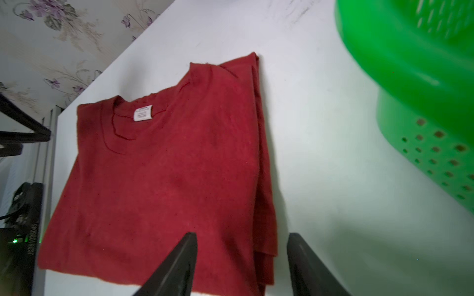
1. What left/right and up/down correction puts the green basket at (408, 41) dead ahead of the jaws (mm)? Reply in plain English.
Needs 52 mm right and 92 mm up to point at the green basket.
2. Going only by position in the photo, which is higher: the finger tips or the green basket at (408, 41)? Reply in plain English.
The green basket at (408, 41) is higher in the photo.
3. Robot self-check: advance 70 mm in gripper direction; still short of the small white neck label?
yes
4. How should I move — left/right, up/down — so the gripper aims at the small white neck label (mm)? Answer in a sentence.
Jog 132 mm left and 24 mm up.
